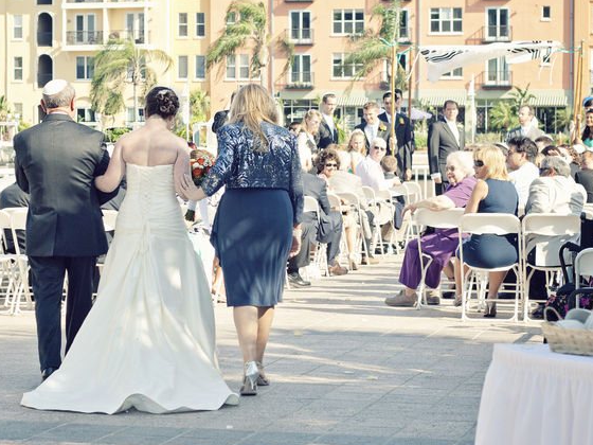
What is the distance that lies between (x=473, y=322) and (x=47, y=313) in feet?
13.5

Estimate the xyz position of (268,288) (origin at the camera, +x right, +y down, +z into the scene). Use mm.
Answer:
(-170, 399, 6639)

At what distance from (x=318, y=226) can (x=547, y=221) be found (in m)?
3.73

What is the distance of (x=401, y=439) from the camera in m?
5.36

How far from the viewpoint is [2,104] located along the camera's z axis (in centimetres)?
7269

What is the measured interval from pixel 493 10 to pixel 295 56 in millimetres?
12159

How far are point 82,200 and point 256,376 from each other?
1.52 m

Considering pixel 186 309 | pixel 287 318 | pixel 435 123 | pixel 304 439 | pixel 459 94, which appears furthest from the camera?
pixel 459 94

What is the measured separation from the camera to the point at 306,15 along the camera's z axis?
6713 centimetres

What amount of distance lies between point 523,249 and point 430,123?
7.53m

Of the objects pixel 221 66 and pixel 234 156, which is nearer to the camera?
pixel 234 156

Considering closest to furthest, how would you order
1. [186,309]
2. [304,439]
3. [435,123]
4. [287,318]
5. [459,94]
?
[304,439] → [186,309] → [287,318] → [435,123] → [459,94]

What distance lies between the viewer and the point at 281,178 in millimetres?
6613

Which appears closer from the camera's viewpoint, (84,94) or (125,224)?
(125,224)

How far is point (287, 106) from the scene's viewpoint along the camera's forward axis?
220 feet

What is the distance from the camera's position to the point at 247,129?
6.58m

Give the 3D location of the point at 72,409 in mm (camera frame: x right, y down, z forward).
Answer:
(-1232, 1028, 6032)

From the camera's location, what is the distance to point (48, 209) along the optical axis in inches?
264

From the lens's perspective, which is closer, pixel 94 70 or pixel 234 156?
pixel 234 156

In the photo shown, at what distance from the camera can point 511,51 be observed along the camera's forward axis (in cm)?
2061

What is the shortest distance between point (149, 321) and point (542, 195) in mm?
4867

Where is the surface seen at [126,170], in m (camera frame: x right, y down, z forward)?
(-1.04, -0.32, 6.69)

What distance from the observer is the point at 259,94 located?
6.69m
